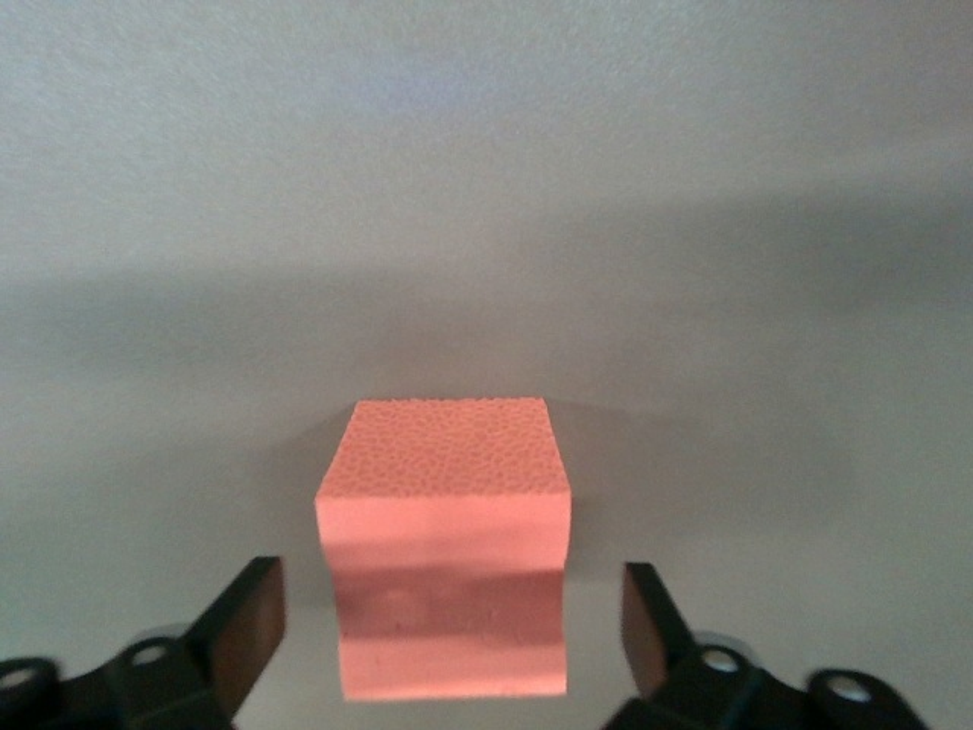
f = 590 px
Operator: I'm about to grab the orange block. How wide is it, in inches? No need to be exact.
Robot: 2 inches
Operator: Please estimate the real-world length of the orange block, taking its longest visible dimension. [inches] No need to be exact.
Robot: 3 inches
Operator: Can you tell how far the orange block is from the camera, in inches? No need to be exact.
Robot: 5 inches
